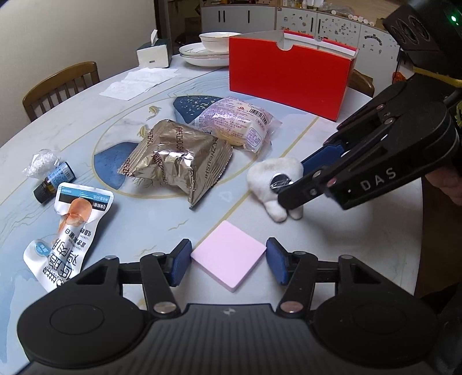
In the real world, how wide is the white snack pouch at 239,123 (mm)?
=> 78 mm
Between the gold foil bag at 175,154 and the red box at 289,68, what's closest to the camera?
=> The gold foil bag is the nearer one.
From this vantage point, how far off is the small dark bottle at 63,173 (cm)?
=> The camera is 21.0 cm from the small dark bottle at 63,173.
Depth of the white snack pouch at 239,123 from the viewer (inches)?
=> 9.1 in or so.
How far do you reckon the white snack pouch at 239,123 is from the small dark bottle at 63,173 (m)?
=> It's about 0.225 m.
